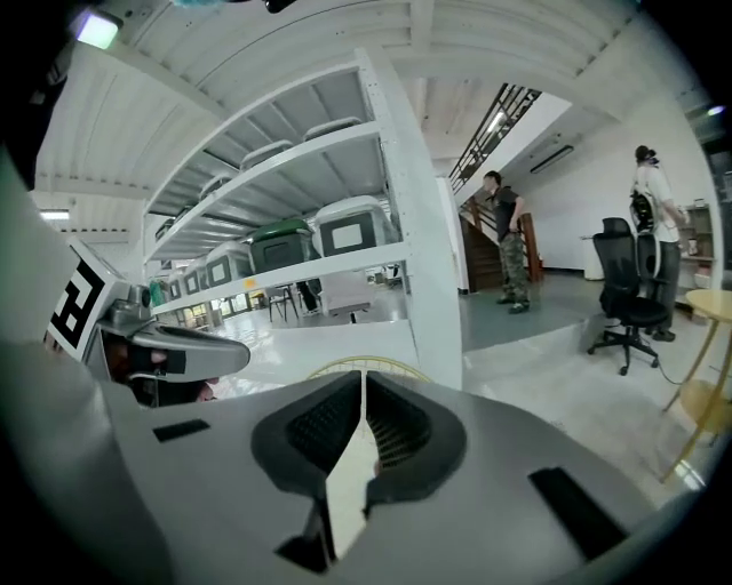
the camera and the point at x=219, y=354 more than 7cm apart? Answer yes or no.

yes

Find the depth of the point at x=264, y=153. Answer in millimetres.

approx. 628mm

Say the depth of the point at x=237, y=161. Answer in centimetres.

approx. 83.4cm

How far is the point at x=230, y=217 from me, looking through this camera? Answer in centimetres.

approx. 79.3cm

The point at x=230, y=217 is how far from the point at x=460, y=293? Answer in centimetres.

approx. 332.6cm

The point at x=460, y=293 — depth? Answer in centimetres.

approx. 293.4cm

